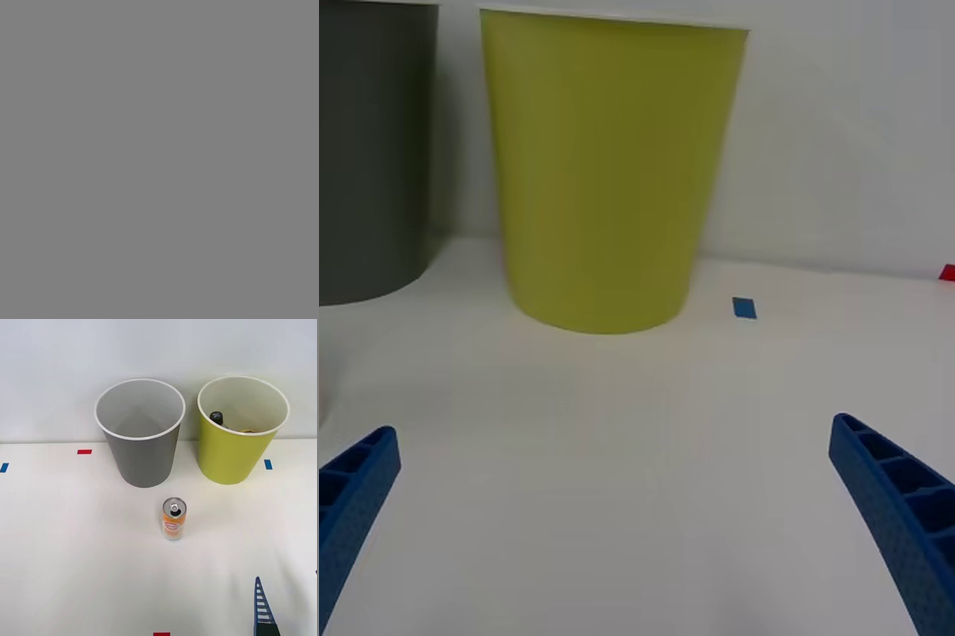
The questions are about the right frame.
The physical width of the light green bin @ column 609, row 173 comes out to 169mm.
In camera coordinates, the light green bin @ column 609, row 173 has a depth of 395mm.
